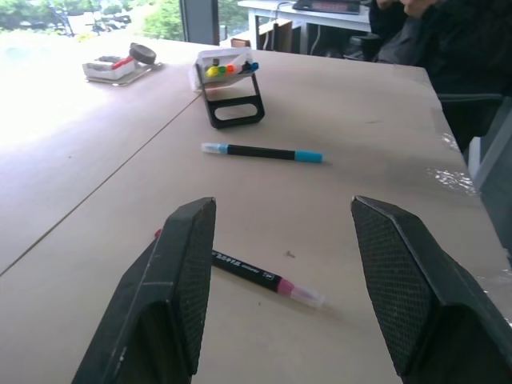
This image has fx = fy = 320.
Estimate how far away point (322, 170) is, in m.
0.35
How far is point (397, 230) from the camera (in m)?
0.07
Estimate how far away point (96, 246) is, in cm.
26.1
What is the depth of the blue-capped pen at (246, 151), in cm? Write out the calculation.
True size ≈ 14.3 cm
Endpoints: (201, 147), (322, 158)
Size in pixels = √((322 − 201)² + (158 − 147)²) = 121 px
Distance = focal length × true size / size in pixels = 320 × 14.3 / 121 = 37.8 cm
